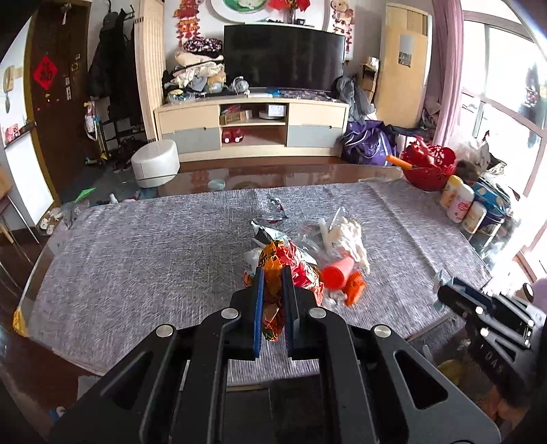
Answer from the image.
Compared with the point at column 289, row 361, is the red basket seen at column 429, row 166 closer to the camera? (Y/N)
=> N.
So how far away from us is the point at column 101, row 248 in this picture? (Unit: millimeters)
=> 323mm.
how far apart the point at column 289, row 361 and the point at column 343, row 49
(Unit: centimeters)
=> 223.8cm.
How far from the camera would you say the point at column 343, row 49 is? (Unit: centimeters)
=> 141.1cm.
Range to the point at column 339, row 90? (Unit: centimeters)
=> 156.2cm.
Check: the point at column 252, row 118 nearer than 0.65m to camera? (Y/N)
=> N.
